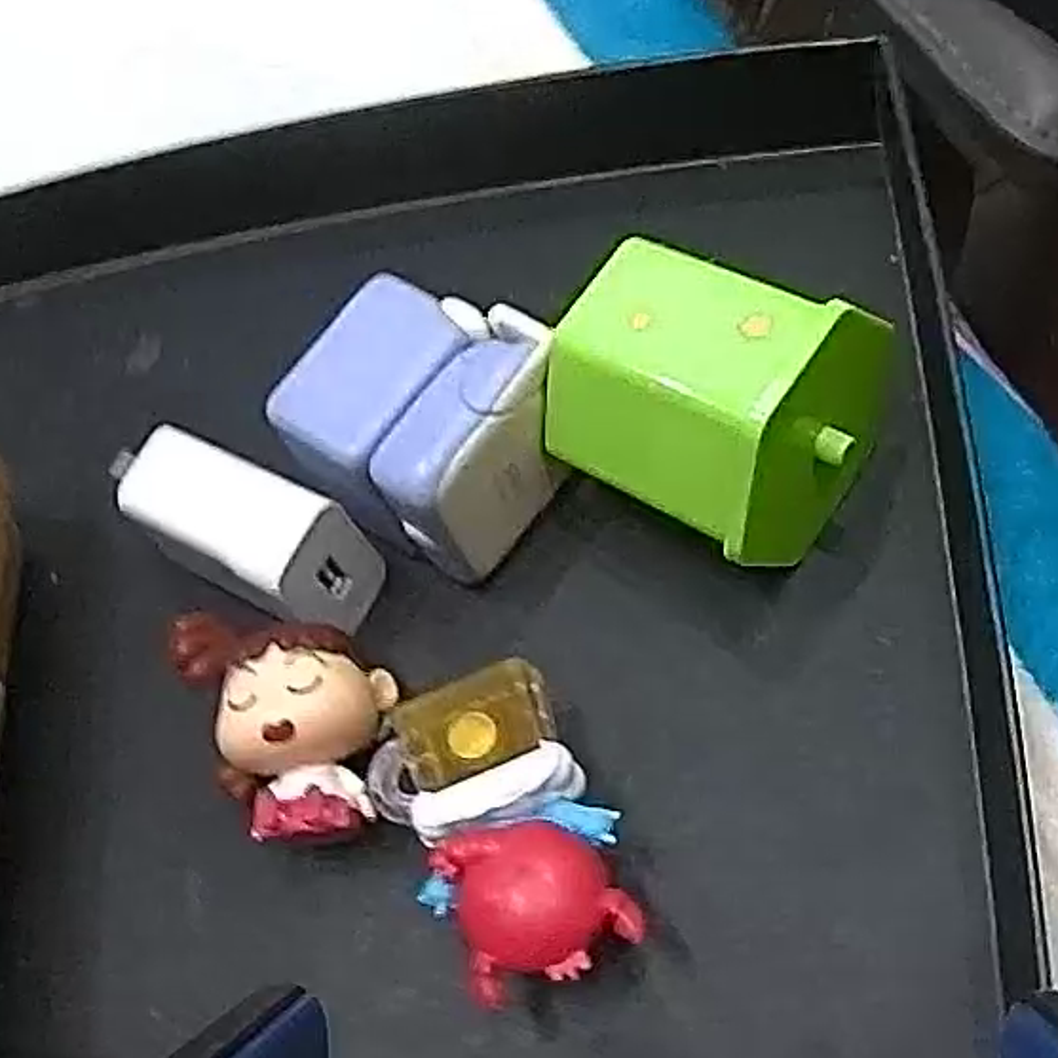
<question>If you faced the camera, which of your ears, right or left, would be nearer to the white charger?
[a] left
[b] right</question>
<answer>b</answer>
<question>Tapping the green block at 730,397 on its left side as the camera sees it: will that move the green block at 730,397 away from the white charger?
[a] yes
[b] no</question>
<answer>a</answer>
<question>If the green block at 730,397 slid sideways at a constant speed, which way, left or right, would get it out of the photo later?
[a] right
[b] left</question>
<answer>b</answer>
